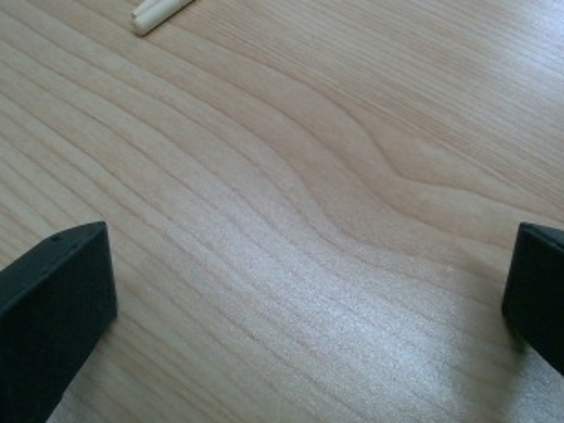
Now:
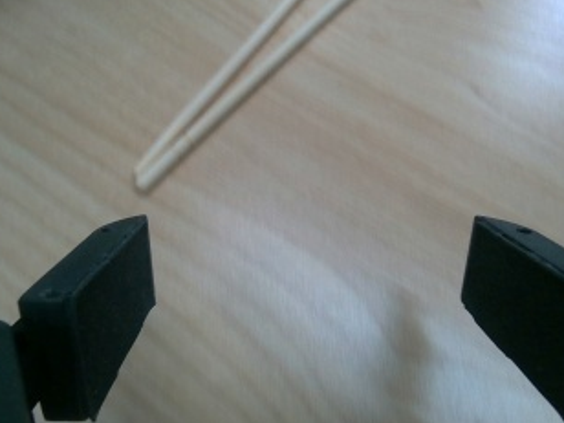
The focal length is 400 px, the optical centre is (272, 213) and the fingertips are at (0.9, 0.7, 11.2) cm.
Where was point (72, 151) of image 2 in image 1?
[71, 0]
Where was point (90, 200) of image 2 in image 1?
[88, 39]
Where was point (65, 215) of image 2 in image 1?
[61, 52]
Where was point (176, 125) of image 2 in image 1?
out of view
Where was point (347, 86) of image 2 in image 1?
out of view
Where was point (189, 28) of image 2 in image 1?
out of view
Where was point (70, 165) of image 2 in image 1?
[69, 12]
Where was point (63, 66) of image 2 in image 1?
out of view
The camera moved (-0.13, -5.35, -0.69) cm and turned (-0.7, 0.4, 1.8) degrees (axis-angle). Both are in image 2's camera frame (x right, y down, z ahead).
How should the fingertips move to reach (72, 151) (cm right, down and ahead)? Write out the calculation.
Same point in image 1: (71, 0)
Lens distortion: small
With the camera's turn undone = (71, 0) rotated by (0.7, -0.4, -1.8) degrees = (59, -1)
Disparity in y = -1 − 151 = -152 px
Pixels from centre = -1 − 213 = -214 px
Depth = (focal length × move down − pixels from centre × move ahead) / disparity = (400 × (-5.35) − (-214) × (-0.69)) / (-152) = (-2140 − 147.66) / (-152) = -2287.66 / (-152) = 15.1 cm
Right of the camera = (x − centre x) × depth / focal length = (72 − 272) × 15.1 / 400 = -7.5 cm
Down from the camera = (y − centre y) × depth / focal length = (151 − 213) × 15.1 / 400 = -2.3 cm
Offset = (right, down, depth) − fingertips = (-7.5, -2.3, 15.1) − (0.9, 0.7, 11.2) = (-8.4, -3.0, 3.9) cm
Between the fingers? no
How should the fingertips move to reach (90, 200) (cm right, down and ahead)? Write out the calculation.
Same point in image 1: (88, 39)
Lens distortion: small
With the camera's turn undone = (88, 39) rotated by (0.7, -0.4, -1.8) degrees = (78, 39)
Disparity in y = 39 − 200 = -161 px
Pixels from centre = 39 − 213 = -174 px
Depth = (focal length × move down − pixels from centre × move ahead) / disparity = (400 × (-5.35) − (-174) × (-0.69)) / (-161) = (-2140 − 120.06) / (-161) = -2260.06 / (-161) = 14.0 cm
Right of the camera = (x − centre x) × depth / focal length = (90 − 272) × 14.0 / 400 = -6.4 cm
Down from the camera = (y − centre y) × depth / focal length = (200 − 213) × 14.0 / 400 = -0.5 cm
Offset = (right, down, depth) − fingertips = (-6.4, -0.5, 14.0) − (0.9, 0.7, 11.2) = (-7.3, -1.2, 2.8) cm
Between the fingers? no
